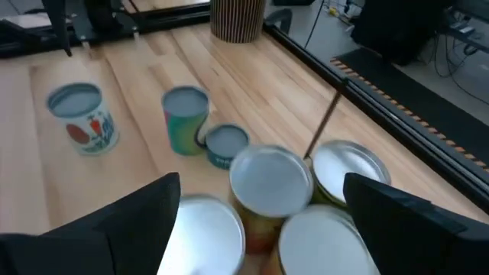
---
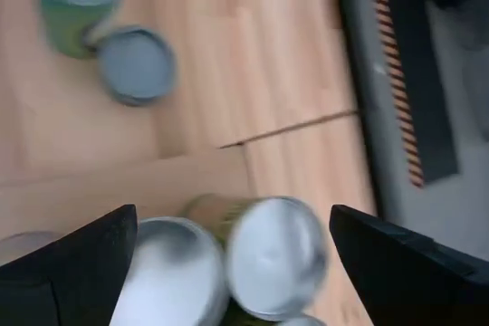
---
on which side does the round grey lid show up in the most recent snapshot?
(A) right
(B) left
B
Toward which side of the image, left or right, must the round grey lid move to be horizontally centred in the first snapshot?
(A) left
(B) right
A
